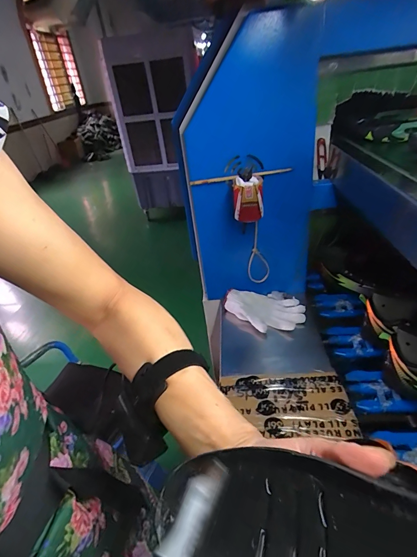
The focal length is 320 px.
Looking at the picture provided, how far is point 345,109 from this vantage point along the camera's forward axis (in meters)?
0.715

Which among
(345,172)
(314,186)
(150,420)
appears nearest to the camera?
(150,420)

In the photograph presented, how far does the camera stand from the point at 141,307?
0.348 m

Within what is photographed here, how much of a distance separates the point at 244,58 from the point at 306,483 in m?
0.853

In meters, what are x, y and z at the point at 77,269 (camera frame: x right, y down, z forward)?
(-0.118, -0.008, 0.295)

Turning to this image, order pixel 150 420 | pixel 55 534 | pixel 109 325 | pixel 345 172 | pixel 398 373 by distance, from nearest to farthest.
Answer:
1. pixel 55 534
2. pixel 150 420
3. pixel 109 325
4. pixel 398 373
5. pixel 345 172

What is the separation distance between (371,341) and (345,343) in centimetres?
5.7

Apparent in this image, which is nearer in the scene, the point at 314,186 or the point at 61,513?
the point at 61,513

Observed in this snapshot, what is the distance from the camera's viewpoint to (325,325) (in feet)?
2.726

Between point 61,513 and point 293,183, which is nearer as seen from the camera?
point 61,513

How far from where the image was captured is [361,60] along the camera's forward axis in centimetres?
60.4

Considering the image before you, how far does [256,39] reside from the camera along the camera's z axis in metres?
0.659

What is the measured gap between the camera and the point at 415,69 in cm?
62.2

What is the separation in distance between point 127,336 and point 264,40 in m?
0.648

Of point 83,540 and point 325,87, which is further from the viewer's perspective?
point 325,87

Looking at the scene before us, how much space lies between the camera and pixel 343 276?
2.875 feet

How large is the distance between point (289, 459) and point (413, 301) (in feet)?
1.913

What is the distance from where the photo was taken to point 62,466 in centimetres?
31.1

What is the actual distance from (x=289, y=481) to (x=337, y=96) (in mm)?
702

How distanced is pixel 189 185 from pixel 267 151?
0.388 metres

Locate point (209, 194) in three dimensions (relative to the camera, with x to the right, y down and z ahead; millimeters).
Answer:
(3, -204, 782)

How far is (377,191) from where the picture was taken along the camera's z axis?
20.76 inches

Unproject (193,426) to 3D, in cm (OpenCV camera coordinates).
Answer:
(-1.2, 12.3, 27.0)
